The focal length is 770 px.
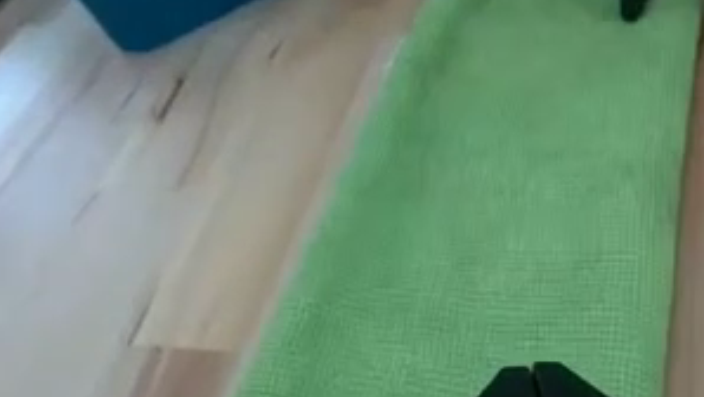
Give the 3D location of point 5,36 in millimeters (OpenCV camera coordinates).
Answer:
(-164, -77, 401)

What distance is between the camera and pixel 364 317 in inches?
8.31

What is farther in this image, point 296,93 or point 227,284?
point 296,93

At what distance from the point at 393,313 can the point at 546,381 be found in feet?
0.380

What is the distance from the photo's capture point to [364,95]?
283 millimetres

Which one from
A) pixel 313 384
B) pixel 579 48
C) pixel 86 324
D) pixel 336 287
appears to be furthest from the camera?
pixel 579 48

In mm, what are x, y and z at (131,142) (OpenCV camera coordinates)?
(-81, -20, 304)

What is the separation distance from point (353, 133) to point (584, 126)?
0.080m

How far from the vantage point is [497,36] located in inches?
11.08

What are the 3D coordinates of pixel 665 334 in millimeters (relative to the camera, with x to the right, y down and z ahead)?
(77, 33, 178)

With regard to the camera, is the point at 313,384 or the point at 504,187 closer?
the point at 313,384

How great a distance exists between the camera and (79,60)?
14.29 inches

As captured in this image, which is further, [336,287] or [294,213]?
[294,213]

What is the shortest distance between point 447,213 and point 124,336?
0.336 ft

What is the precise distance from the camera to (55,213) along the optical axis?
0.943 ft

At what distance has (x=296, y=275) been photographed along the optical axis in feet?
0.754

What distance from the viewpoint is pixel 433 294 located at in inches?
8.23

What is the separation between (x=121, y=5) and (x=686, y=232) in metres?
0.236

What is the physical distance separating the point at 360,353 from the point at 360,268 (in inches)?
1.18

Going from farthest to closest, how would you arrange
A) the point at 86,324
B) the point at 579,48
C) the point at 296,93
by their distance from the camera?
the point at 296,93 → the point at 579,48 → the point at 86,324

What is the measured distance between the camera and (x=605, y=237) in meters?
0.204

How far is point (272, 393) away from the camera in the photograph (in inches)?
7.95
